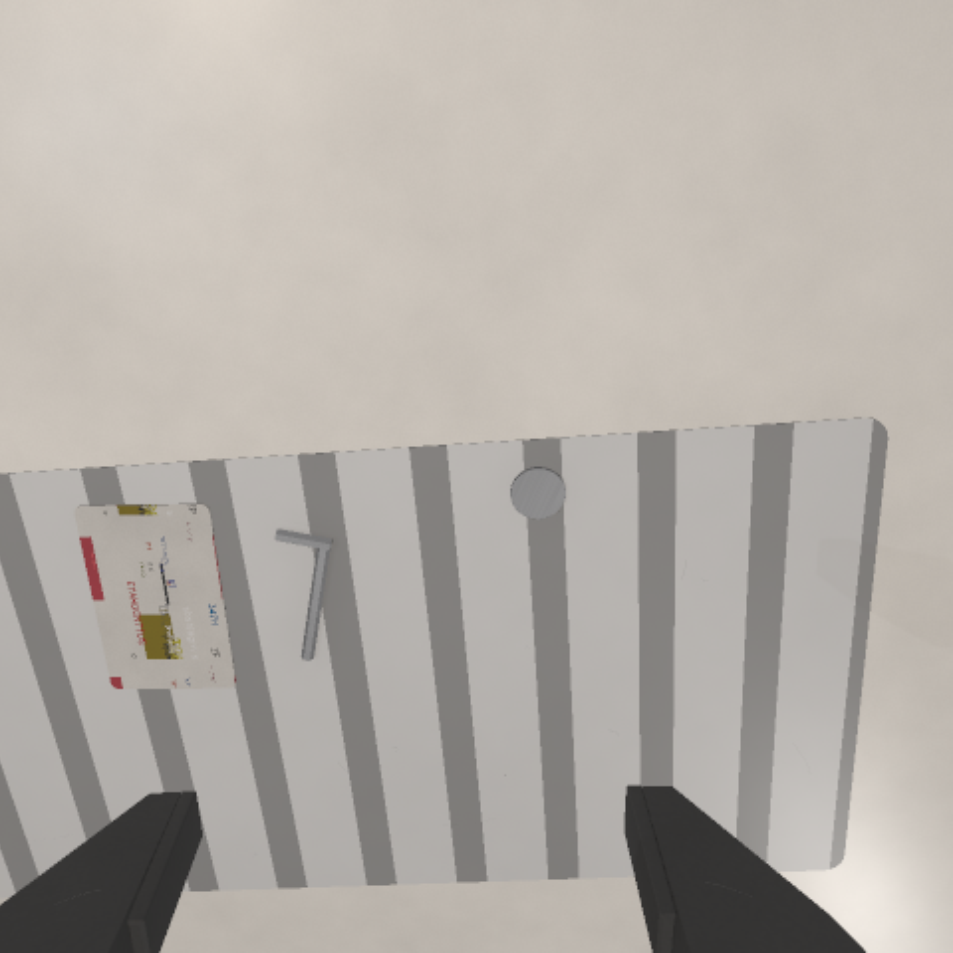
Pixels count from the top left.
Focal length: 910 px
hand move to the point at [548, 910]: 50 mm to the right, 239 mm down, 210 mm forward
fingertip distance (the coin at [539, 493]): 204 mm
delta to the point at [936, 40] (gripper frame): 157 mm to the right, 133 mm up, 192 mm forward
